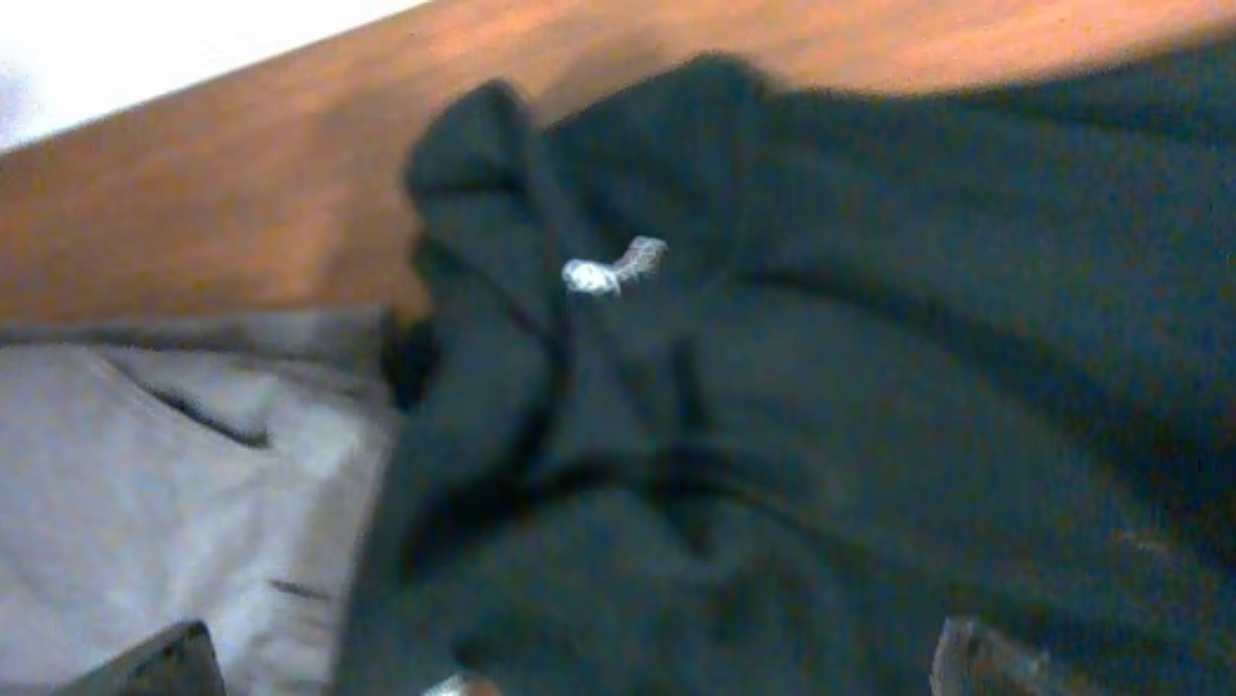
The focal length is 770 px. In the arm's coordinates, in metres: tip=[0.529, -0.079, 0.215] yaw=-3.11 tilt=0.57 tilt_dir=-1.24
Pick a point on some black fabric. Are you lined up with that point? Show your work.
Black fabric: pixel (949, 395)
Spot straight below the gripper: (675, 523)
Gap right in the image ≈ 0.101 m
Gap up in the image ≈ 0.048 m
Image right, in the arm's axes = (cos(yaw), sin(yaw)) = (cos(-3.11), sin(-3.11)) = (-1.000, -0.032)
Image up, in the arm's axes = (-sin(yaw), cos(yaw)) = (0.032, -1.000)
Move = gap right × image right + gap up × image up = 0.101 × (-1.000, -0.032) + 0.048 × (0.032, -1.000) = (-0.099, -0.051) m
Target = tip + move = (0.529, -0.079) + (-0.099, -0.051) = (0.430, -0.130) m
Length of the move = √((-0.099)² + (-0.051)²) = 0.111 m
Lined up (within 0.02 m)? 0.111 ≥ 0.02, so no
